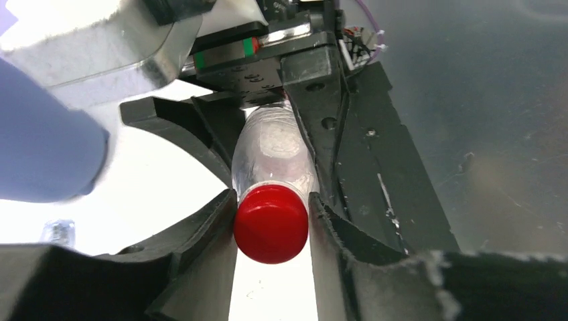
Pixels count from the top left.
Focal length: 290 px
The true width of the bottle at <274, 178> is 45 mm.
